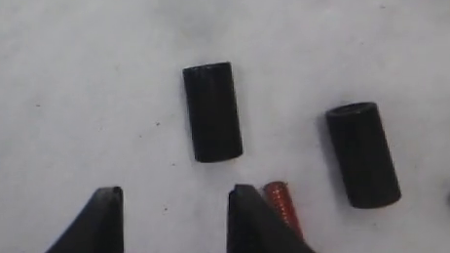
depth reading for the sleeve (inches): 7
camera depth of the tabletop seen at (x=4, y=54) (inches): 7
